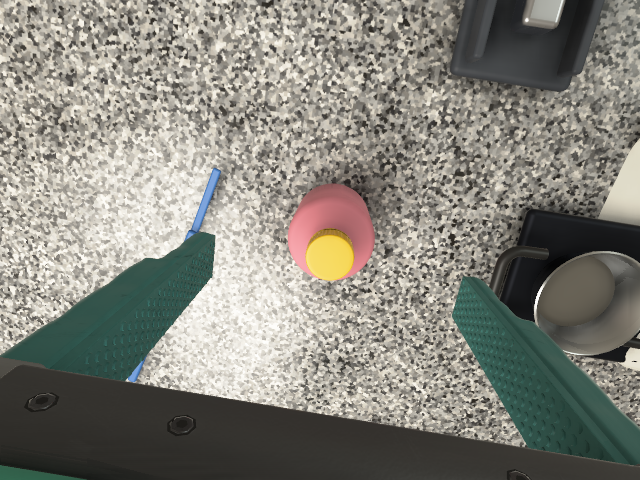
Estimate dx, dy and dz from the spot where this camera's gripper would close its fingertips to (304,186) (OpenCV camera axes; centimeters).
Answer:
(-2.3, -7.0, 17.1)

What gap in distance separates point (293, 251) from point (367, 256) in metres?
0.058

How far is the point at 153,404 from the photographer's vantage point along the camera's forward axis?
70 mm

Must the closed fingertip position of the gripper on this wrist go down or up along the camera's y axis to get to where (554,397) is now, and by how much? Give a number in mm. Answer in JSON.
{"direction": "down", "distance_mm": 28}

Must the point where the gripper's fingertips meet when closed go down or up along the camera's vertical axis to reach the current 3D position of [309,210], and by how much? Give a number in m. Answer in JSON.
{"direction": "up", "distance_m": 0.041}

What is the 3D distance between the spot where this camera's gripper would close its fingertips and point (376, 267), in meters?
0.197

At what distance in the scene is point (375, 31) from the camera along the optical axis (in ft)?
1.108

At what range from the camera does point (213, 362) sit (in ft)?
1.440

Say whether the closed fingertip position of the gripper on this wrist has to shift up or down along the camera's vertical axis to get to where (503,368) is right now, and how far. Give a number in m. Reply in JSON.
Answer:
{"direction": "down", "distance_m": 0.029}

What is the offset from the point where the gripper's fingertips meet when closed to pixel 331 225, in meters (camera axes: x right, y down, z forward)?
(0.000, -0.030, 0.081)

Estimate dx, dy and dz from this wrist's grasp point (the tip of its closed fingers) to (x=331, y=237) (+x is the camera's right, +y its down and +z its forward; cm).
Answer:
(0.0, -2.1, 5.9)

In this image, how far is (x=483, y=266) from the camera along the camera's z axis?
15.46 inches

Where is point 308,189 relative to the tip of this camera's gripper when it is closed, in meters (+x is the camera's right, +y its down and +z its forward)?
(-0.019, -0.068, 0.172)

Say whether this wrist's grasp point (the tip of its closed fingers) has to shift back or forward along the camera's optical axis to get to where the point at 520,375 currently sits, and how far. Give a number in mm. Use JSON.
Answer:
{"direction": "back", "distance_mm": 73}

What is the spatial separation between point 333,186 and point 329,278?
108mm

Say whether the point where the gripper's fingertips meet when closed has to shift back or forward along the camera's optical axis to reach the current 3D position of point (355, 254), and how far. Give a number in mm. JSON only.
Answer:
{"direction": "forward", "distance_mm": 89}

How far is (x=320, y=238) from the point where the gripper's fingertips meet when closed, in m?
0.064

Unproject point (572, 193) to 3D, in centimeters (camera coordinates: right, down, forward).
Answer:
(23.6, -4.4, 36.8)

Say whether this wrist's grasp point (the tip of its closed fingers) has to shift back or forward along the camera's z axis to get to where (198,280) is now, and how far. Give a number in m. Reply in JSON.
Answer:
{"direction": "back", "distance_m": 0.024}
